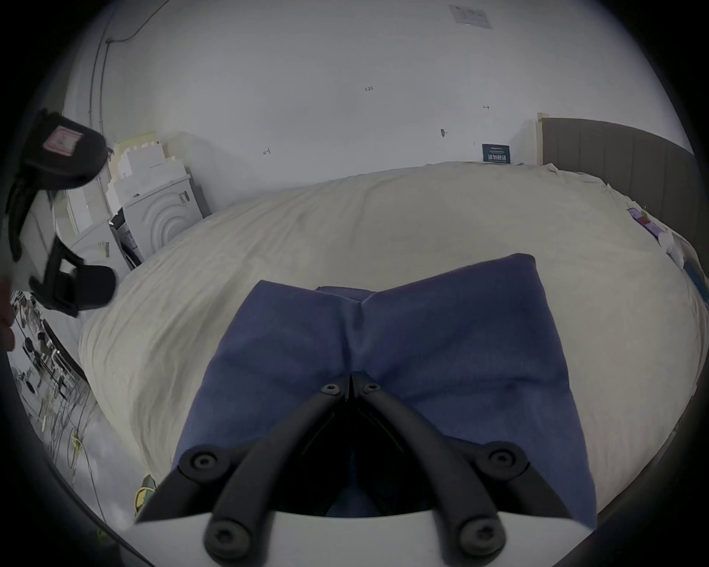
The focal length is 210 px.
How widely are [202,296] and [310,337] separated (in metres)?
0.230

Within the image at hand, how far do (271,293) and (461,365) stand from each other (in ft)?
0.451

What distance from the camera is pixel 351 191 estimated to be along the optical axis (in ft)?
1.762

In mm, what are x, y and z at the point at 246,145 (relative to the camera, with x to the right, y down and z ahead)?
(-659, -843, 984)

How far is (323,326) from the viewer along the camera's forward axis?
0.133m

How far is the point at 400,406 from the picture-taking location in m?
0.071

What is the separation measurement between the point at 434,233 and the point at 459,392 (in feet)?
0.703

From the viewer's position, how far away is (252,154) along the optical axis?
3.345ft

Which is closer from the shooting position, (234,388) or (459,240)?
(234,388)

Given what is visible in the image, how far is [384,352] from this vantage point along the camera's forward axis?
0.381 feet

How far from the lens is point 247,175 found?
1103mm

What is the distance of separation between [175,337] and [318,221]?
303 millimetres

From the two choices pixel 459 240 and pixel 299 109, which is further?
pixel 299 109

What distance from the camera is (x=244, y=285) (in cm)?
24.9

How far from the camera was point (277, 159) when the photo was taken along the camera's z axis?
3.388 ft

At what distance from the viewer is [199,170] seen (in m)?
1.089

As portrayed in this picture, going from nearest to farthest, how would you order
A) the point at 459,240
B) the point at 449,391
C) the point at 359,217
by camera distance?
the point at 449,391 < the point at 459,240 < the point at 359,217

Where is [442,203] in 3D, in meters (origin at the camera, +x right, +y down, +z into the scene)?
(0.163, -0.150, 0.351)

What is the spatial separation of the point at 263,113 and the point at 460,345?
138.9cm

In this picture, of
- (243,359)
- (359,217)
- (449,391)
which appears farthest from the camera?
(359,217)

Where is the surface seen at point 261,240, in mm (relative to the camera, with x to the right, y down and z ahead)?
(-178, -84, 370)

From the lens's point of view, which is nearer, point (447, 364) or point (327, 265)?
point (447, 364)

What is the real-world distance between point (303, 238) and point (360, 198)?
198 millimetres
